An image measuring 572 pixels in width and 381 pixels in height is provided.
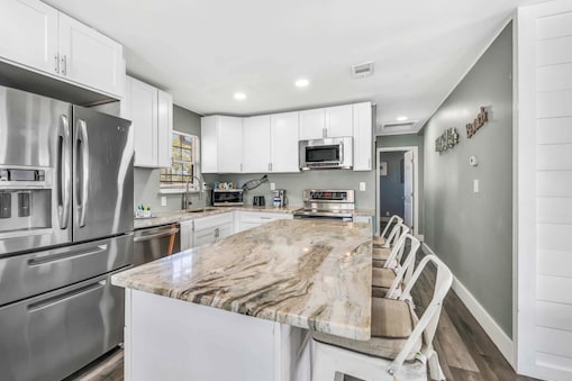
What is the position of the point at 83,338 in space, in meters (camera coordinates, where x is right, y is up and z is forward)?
(-1.31, -0.96, 1.70)

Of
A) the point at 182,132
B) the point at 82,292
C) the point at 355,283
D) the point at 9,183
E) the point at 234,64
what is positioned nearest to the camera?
the point at 355,283

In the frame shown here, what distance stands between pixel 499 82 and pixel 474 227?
1.32 m

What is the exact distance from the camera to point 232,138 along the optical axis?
426 centimetres

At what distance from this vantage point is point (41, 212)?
1.48 metres

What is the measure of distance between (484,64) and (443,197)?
202 centimetres

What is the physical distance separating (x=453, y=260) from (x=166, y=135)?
3.74m

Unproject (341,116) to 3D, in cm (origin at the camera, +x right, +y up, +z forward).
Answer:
(74, 103, 385)

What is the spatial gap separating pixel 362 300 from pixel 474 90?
262 centimetres

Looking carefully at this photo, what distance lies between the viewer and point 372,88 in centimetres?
329

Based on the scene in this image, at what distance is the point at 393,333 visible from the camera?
1.08 m

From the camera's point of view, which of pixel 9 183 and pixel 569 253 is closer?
pixel 9 183

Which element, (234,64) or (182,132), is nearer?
(234,64)

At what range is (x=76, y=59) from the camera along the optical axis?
1740 mm

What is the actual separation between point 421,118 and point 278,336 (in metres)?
4.83

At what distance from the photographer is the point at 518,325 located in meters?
1.92

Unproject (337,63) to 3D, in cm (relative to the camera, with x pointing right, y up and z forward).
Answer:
(47, 120, 261)

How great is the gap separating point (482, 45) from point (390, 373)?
2610 millimetres

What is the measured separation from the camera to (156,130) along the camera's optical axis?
2.94 metres

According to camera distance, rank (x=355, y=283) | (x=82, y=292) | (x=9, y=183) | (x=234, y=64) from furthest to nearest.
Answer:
(x=234, y=64) > (x=82, y=292) > (x=9, y=183) > (x=355, y=283)

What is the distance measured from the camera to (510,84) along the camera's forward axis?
2.02 metres

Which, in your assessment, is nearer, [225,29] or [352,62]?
[225,29]

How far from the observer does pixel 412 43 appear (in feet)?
7.49
